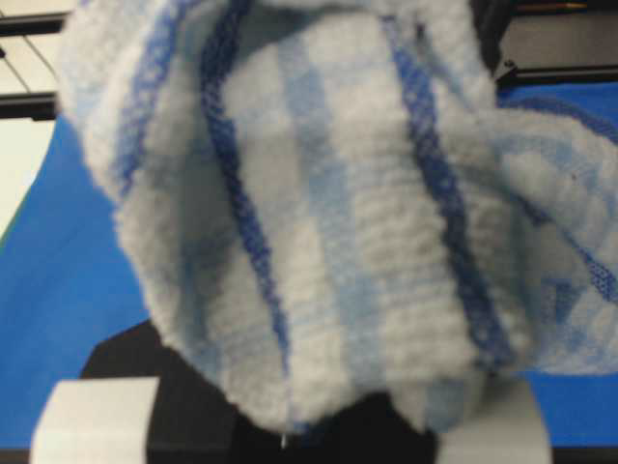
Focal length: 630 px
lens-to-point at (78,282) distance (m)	0.454
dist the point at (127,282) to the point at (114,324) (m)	0.036
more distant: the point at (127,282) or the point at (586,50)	point at (586,50)
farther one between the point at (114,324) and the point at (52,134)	point at (52,134)
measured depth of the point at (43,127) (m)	0.607
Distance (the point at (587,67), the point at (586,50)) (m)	0.051
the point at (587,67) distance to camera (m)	0.570
